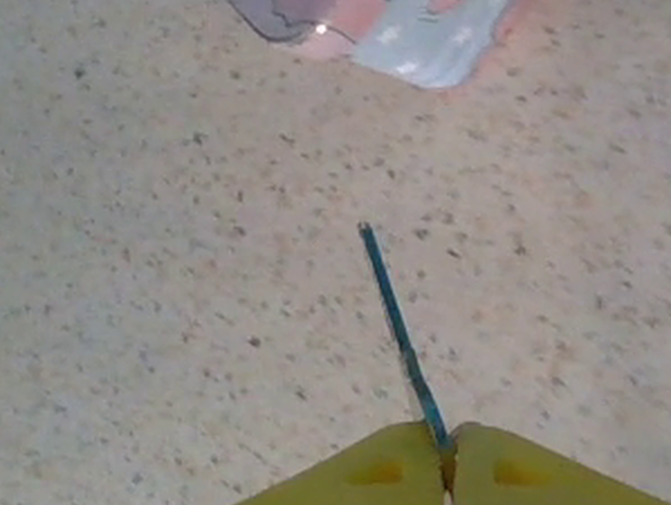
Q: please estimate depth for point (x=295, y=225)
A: 11.3 in.
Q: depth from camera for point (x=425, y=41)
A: 8.7 in.
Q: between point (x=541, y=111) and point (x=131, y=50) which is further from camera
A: Point (x=131, y=50).
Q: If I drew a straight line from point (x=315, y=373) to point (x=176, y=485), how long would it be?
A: 2.8 in.
